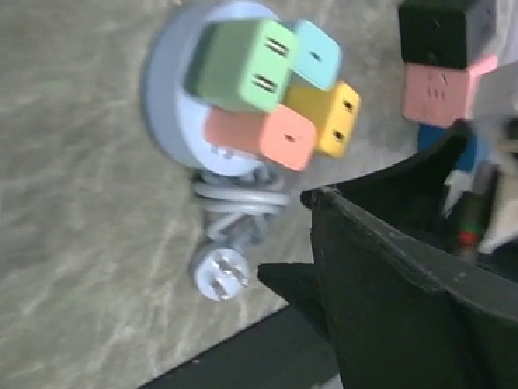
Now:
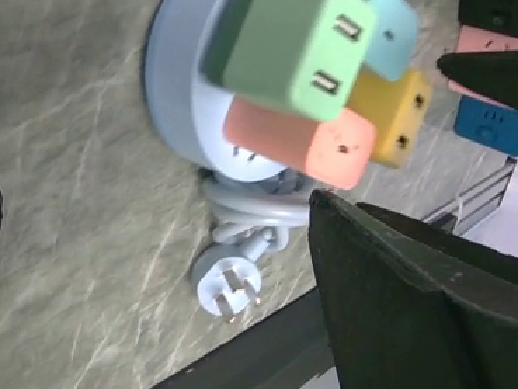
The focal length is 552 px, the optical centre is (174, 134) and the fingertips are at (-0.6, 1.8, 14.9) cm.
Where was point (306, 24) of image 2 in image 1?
[246, 44]
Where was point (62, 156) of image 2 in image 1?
[87, 158]
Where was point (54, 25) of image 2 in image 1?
[79, 61]
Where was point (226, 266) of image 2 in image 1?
[219, 256]
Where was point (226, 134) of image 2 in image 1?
[206, 135]
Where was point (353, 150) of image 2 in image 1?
[297, 140]
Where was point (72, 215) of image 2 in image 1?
[95, 206]
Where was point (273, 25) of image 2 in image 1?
[227, 49]
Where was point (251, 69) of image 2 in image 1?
[215, 80]
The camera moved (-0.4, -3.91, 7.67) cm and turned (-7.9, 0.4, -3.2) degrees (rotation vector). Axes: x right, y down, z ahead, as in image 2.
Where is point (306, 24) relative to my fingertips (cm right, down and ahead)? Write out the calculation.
Same point in image 1: (246, 44)
Lens distortion: small
Corrected for the turn = (246, 44) rotated by (7.9, -0.4, 3.2) degrees = (252, -32)
Parallax in y = -32 - 24 = -56 px
Pixels from centre = -32 - 134 = -166 px
Depth = (focal length * move down - pixels from centre * move ahead) / parallax = (552 * (-3.91) - (-166) * 7.67) / (-56) = (-2158.32 - (-1273.22)) / (-56) = -885.1 / (-56) = 15.8 cm
Right of the camera = (x - centre x) * depth / focal length = (306 - 174) * 15.8 / 552 = 3.8 cm
Down from the camera = (y - centre y) * depth / focal length = (24 - 134) * 15.8 / 552 = -3.1 cm
From the fingertips = (right, down, depth) - fingertips = (3.8, -3.1, 15.8) - (-0.6, 1.8, 14.9) = (4.4, -4.9, 0.9) cm
If I closed now, would that point be between the fingertips? no
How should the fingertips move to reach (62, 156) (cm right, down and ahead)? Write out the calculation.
Same point in image 1: (87, 158)
Lens distortion: small
Corrected for the turn = (87, 158) rotated by (7.9, -0.4, 3.2) degrees = (84, 77)
Parallax in y = 77 - 156 = -79 px
Pixels from centre = 77 - 134 = -57 px
Depth = (focal length * move down - pixels from centre * move ahead) / parallax = (552 * (-3.91) - (-57) * 7.67) / (-79) = (-2158.32 - (-437.19)) / (-79) = -1721.13 / (-79) = 21.8 cm
Right of the camera = (x - centre x) * depth / focal length = (62 - 174) * 21.8 / 552 = -4.4 cm
Down from the camera = (y - centre y) * depth / focal length = (156 - 134) * 21.8 / 552 = 0.9 cm
From the fingertips = (right, down, depth) - fingertips = (-4.4, 0.9, 21.8) - (-0.6, 1.8, 14.9) = (-3.8, -0.9, 6.9) cm
If I closed now, would that point be between the fingertips? no
